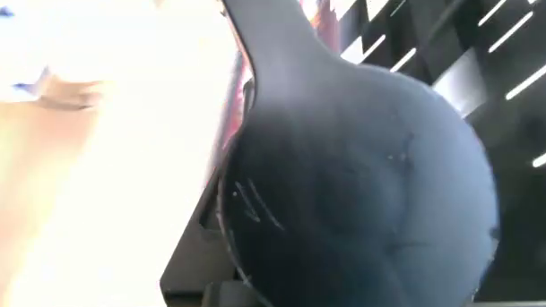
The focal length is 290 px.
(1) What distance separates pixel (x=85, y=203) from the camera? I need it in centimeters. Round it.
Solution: Maybe 60 cm.
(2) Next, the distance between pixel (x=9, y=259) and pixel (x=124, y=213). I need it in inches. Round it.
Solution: Roughly 8 in in a straight line.
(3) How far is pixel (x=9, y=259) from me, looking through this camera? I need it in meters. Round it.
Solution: Depth: 0.53 m.
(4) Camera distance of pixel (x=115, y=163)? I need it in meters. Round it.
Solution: 0.66 m or so.
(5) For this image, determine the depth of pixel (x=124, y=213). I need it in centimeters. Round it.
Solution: Depth: 61 cm.
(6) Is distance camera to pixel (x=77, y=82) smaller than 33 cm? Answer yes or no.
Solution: No
